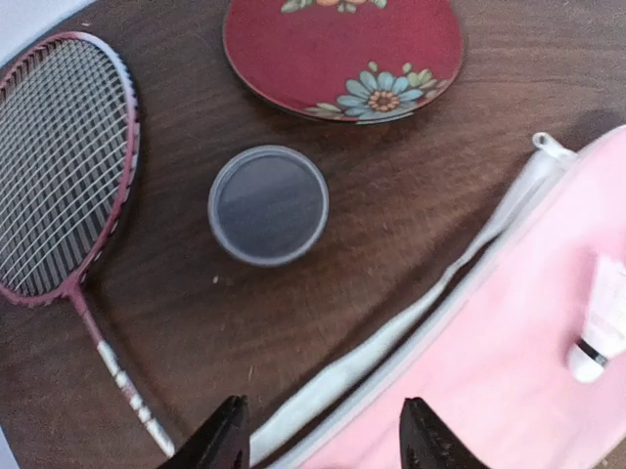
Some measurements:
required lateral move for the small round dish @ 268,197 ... Left.
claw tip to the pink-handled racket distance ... 27.1 cm.
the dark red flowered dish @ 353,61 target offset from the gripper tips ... 1.7 cm right, 11.6 cm up, 15.1 cm forward.
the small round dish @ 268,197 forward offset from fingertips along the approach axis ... 11.6 cm.
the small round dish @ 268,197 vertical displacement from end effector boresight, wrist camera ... 3.5 cm up.
